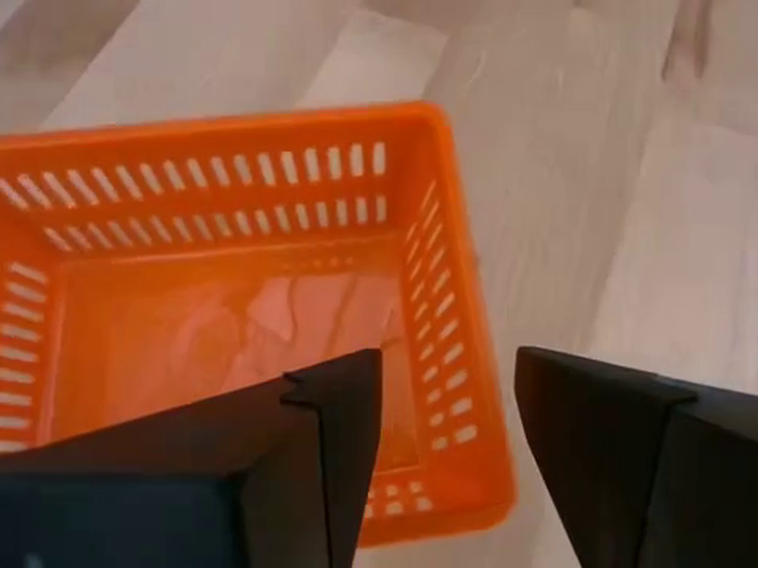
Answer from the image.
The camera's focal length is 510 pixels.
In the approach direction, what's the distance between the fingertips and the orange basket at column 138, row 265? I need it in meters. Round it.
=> 0.08 m
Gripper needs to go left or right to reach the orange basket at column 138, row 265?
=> left
